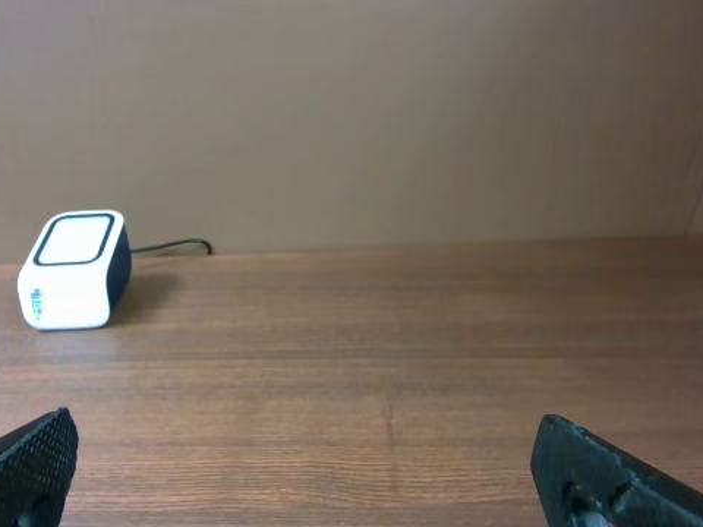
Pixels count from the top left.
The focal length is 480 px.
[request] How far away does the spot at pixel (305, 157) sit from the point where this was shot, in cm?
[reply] 58.0 cm
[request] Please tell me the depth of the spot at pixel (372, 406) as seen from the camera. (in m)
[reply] 0.366 m
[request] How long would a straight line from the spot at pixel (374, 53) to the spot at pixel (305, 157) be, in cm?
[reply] 14.1 cm
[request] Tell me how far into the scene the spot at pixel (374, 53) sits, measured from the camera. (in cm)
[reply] 53.6 cm
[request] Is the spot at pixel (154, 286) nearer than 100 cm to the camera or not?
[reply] yes
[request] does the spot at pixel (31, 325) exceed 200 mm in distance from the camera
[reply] yes
